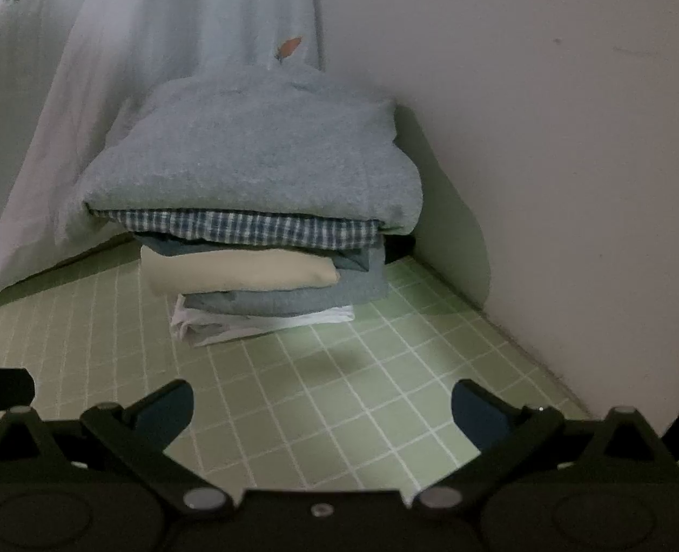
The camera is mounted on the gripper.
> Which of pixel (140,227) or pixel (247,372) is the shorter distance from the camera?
Pixel (140,227) is closer to the camera.
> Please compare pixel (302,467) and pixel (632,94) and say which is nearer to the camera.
pixel (632,94)
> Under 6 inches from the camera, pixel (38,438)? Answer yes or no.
Yes
